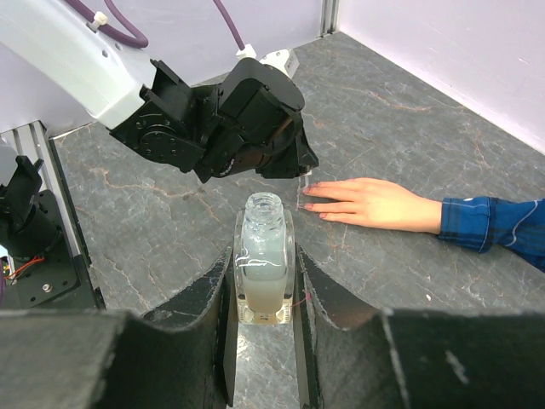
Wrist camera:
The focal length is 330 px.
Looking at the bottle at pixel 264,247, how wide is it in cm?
2.1 cm
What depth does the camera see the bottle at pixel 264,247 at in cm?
11.0 cm
